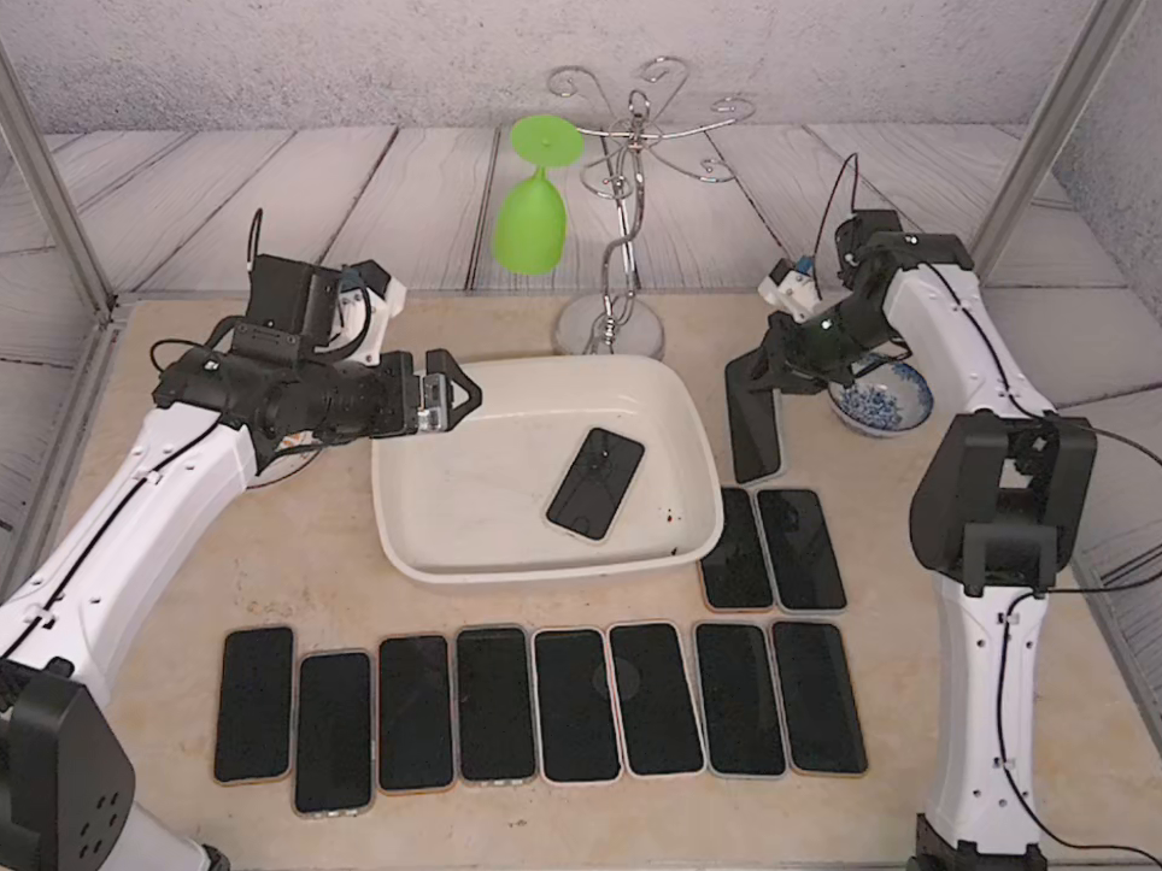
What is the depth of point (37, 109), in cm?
105.2
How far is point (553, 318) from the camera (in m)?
1.206
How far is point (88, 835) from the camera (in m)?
0.451
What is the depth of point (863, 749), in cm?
84.4
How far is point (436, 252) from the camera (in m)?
1.211
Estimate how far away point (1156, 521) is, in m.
0.933
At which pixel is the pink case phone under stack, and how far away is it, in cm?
(604, 458), 105.6 cm
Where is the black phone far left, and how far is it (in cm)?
(334, 704), 87.8 cm
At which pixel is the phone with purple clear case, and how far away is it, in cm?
(256, 665), 90.1 cm
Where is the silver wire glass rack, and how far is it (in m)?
(647, 121), 0.941 m
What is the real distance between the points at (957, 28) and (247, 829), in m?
1.082
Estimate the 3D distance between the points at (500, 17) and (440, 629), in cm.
65.2
